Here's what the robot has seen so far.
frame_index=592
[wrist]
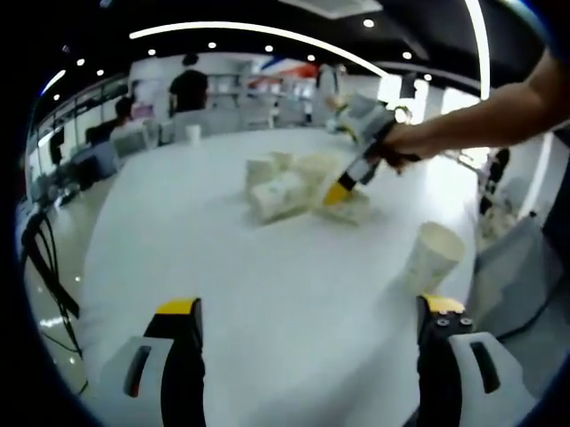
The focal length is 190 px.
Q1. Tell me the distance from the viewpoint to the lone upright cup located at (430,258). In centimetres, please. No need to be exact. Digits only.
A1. 17

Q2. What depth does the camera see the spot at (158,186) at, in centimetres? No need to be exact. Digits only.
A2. 38

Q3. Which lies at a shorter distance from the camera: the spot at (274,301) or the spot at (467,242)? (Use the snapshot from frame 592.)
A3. spot at (274,301)

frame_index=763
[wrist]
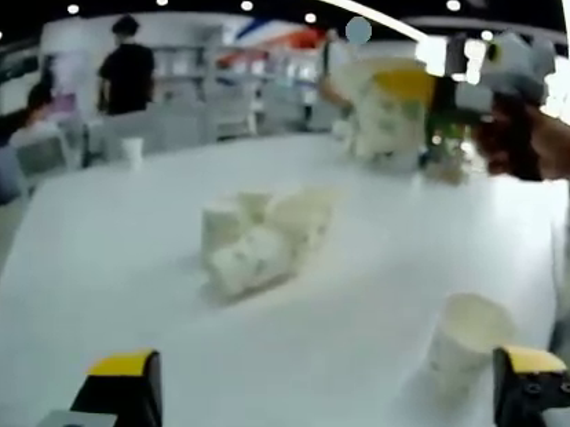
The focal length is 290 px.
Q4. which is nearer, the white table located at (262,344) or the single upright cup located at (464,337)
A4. single upright cup

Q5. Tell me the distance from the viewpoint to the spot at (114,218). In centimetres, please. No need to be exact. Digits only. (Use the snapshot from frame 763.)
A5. 52

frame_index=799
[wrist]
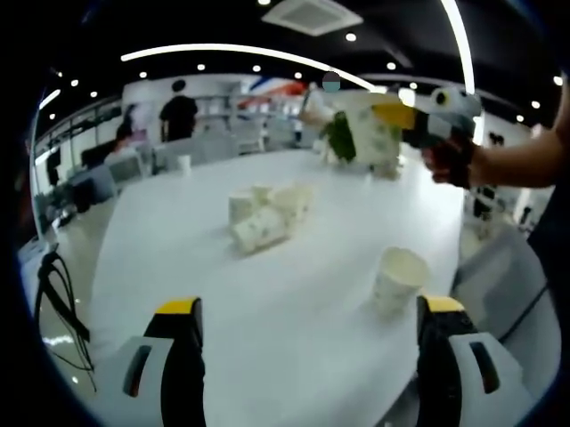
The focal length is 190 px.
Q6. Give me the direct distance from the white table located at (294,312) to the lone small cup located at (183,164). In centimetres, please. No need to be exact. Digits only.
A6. 87

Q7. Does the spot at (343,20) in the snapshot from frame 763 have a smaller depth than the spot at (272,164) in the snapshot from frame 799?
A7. no

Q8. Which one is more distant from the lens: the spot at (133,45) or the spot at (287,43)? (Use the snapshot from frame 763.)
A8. spot at (287,43)

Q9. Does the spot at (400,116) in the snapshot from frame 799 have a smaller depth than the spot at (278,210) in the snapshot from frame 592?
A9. yes

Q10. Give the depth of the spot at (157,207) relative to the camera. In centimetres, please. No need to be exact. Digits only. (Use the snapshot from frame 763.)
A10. 57

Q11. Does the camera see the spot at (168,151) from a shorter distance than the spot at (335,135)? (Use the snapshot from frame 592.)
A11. yes

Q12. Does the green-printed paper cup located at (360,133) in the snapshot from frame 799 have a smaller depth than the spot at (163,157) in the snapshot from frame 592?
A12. yes

